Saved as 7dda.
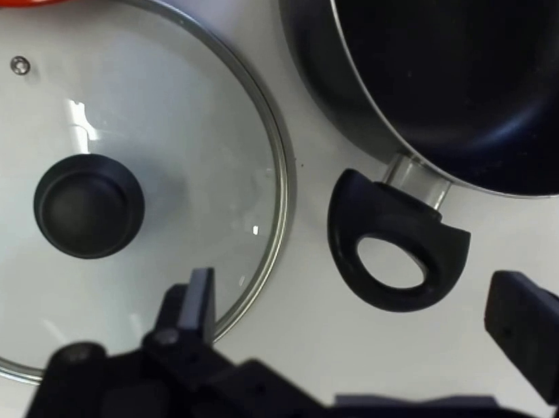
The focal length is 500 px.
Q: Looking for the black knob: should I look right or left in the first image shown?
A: left
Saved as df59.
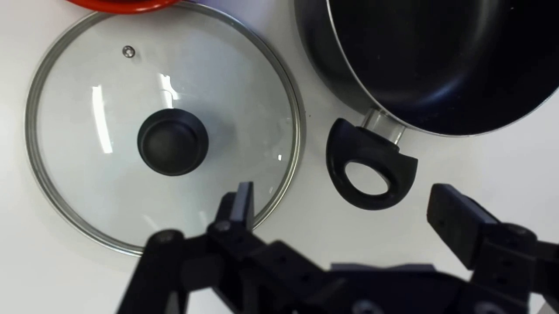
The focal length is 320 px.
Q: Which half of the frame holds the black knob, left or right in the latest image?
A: left
